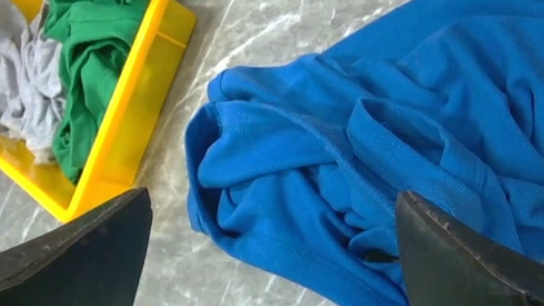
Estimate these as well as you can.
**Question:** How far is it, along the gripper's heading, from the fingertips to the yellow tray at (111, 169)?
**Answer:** Around 8.2in forward.

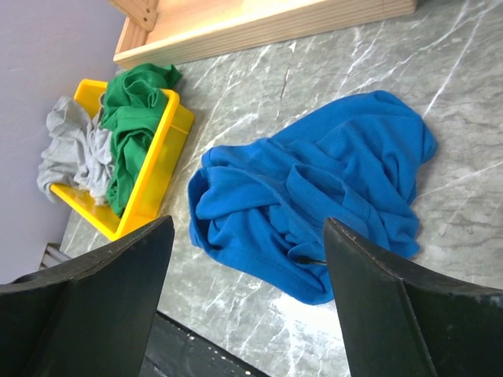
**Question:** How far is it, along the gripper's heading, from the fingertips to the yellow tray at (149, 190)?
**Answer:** Around 8.8in forward.

